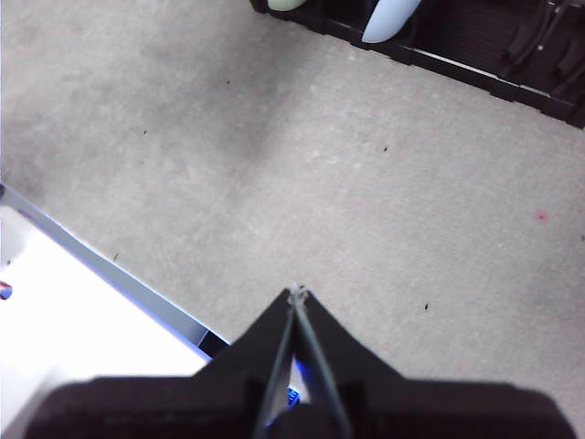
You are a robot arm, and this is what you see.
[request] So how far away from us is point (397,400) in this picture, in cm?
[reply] about 5.5 cm
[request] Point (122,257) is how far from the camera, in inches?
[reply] about 19.0 in
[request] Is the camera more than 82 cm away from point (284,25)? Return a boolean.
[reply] false
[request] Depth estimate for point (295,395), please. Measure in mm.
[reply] about 390 mm
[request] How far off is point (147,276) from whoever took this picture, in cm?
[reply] about 46.7 cm
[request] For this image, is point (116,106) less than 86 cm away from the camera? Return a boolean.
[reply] true
